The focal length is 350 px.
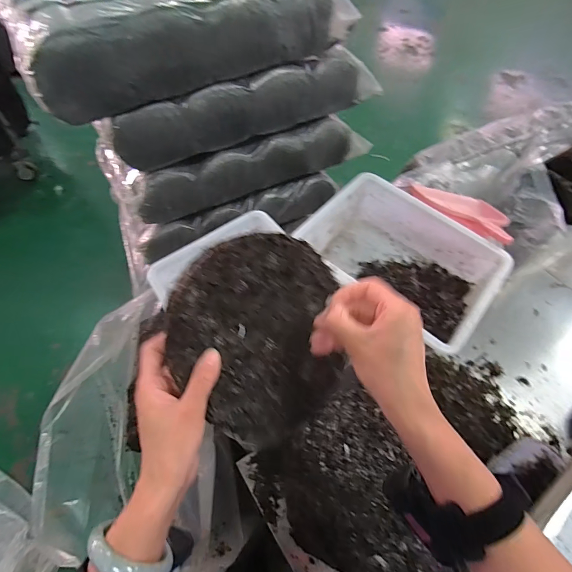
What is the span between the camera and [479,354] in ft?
2.85

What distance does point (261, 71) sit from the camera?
1.01 metres

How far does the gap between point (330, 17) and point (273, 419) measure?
1.10m

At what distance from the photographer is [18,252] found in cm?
224.9

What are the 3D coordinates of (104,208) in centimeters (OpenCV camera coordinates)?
(-118.1, -50.1, 225.1)

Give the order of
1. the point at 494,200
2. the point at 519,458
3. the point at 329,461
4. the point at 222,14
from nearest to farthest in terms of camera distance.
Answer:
1. the point at 329,461
2. the point at 519,458
3. the point at 222,14
4. the point at 494,200

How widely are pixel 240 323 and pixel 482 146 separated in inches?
46.45

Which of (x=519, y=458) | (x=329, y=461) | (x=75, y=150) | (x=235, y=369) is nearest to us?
(x=235, y=369)

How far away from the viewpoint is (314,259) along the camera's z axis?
0.40 metres

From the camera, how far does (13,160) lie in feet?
7.07

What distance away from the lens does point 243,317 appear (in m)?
0.35

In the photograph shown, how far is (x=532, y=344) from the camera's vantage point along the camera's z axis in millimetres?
892

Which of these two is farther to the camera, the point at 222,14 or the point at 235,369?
the point at 222,14

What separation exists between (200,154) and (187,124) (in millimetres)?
107

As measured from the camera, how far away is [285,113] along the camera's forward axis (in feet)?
3.60

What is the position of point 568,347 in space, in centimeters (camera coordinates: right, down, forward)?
(71.8, 15.7, 87.8)

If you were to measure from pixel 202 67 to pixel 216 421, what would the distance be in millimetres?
931

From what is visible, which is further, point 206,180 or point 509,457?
point 206,180

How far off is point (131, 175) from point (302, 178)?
2.059 feet

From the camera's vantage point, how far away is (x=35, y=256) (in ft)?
7.47

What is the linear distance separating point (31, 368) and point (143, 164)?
66.26 inches

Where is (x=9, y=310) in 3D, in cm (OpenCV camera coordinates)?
(-176.7, 15.7, 220.8)

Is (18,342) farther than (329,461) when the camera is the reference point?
Yes
